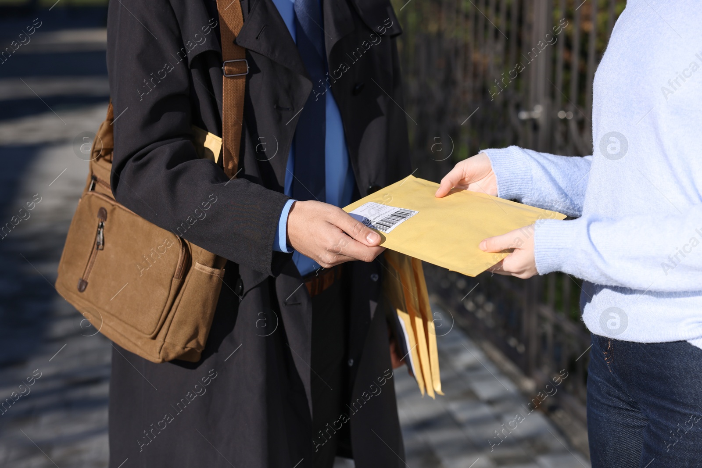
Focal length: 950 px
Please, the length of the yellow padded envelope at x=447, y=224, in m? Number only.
0.28
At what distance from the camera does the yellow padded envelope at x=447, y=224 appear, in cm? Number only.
121
